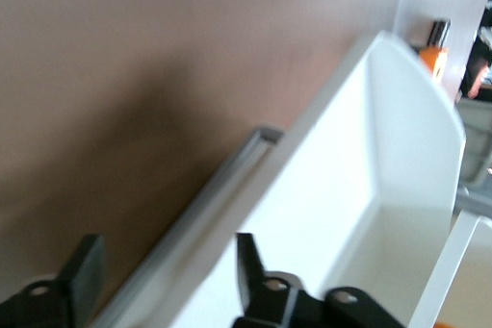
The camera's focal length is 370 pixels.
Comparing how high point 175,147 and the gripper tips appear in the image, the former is higher.
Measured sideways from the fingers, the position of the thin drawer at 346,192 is 15 cm right.
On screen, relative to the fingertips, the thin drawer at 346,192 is higher.
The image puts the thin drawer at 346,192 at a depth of 33 cm.
